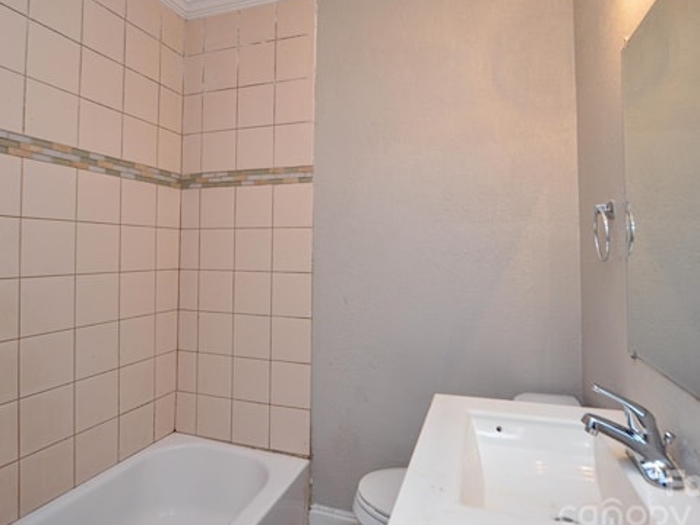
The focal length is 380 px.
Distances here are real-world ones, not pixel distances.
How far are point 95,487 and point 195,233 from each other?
46.2 inches

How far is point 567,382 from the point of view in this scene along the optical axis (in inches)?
60.6

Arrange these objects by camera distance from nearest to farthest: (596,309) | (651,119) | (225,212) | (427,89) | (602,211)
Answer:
(651,119) → (602,211) → (596,309) → (427,89) → (225,212)

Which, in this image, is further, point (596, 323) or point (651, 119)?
point (596, 323)

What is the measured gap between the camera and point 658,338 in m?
0.87

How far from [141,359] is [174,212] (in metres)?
0.75

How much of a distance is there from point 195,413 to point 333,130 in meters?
1.61

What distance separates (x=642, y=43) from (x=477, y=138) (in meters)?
0.72

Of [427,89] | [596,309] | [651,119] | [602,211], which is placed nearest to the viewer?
[651,119]

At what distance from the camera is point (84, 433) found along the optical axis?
5.27 feet

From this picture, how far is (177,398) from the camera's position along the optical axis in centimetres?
208

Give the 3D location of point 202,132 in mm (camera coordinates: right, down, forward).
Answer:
(-781, -693, 1993)

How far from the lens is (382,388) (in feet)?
5.74

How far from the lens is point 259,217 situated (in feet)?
6.23

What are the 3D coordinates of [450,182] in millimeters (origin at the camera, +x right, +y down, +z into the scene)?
(434, -351, 1636)

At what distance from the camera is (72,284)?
5.01 feet

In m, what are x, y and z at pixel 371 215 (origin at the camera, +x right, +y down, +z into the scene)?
(0.10, -0.22, 1.74)

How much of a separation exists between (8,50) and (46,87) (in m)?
0.14

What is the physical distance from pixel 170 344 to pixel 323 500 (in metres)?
1.08

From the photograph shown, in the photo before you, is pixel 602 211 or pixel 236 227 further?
pixel 236 227

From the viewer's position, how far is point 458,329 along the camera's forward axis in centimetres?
164

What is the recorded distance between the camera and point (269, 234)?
1885mm
